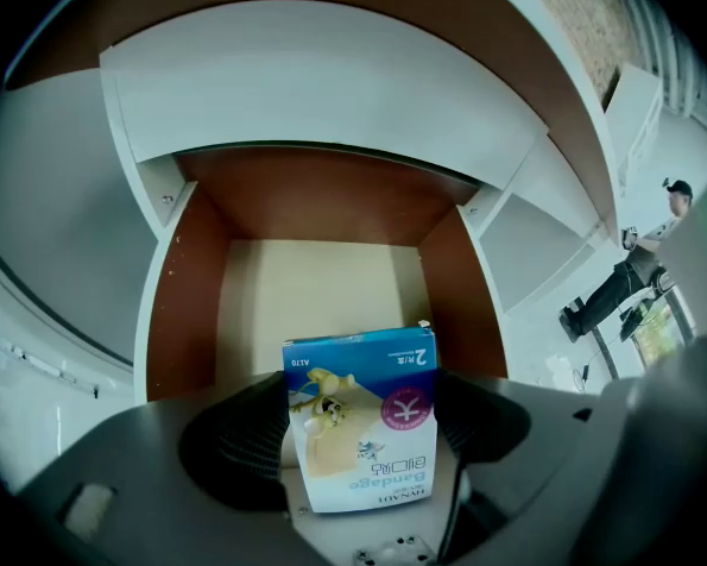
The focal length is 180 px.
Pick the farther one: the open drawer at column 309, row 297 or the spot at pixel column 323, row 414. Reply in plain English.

The open drawer at column 309, row 297 is further away.

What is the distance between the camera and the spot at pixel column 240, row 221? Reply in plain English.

0.188m.

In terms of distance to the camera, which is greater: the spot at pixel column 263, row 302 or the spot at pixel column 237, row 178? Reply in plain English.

The spot at pixel column 263, row 302 is further away.

